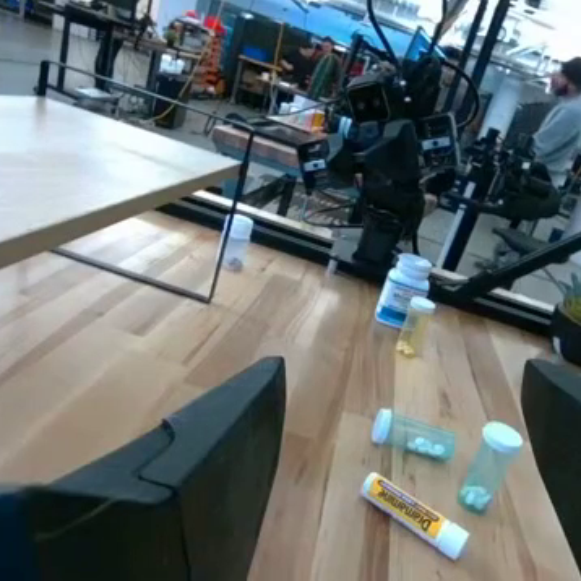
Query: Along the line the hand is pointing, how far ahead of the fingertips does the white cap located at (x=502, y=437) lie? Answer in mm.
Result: 203
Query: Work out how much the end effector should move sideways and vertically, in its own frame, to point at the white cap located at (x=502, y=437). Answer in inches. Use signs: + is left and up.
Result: (-3.2, -6.2)
